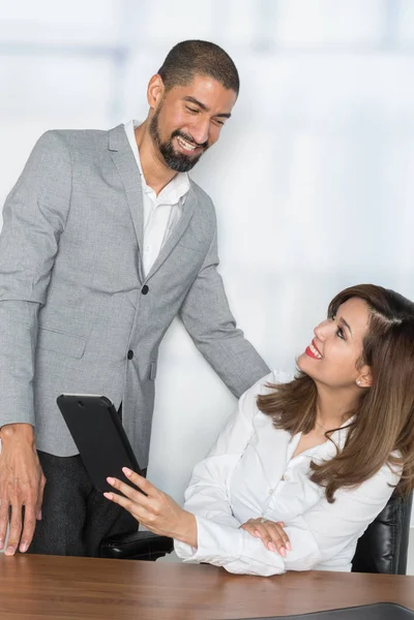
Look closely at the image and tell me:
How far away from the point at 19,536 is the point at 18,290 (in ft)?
2.17

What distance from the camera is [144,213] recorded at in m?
2.63

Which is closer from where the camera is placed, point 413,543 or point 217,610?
point 217,610

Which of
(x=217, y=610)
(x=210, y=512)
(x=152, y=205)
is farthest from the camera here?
(x=152, y=205)

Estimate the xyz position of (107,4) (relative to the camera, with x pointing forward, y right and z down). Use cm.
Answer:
(293, -34, -105)

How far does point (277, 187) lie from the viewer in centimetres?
297

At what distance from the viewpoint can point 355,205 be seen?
2975 millimetres

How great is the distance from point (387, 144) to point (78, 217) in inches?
45.2

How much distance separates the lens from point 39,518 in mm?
2189

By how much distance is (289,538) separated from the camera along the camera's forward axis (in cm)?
204

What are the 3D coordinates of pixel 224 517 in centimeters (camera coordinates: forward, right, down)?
(222, 4, 54)

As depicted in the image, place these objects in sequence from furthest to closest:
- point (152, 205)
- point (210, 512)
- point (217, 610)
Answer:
point (152, 205), point (210, 512), point (217, 610)

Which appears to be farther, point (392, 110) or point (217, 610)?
point (392, 110)

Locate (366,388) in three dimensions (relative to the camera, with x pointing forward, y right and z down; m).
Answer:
(2.37, 0.44, 0.22)

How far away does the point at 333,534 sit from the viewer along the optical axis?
2119 millimetres

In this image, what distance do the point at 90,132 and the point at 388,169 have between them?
1048 millimetres

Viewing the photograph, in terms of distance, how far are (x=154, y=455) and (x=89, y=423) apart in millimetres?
1322

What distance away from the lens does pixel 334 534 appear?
212cm

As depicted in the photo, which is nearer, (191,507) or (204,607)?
(204,607)

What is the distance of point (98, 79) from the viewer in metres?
2.94

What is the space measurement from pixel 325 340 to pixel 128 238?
662 mm

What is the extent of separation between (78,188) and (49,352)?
0.48 meters

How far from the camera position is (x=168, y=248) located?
8.61 feet
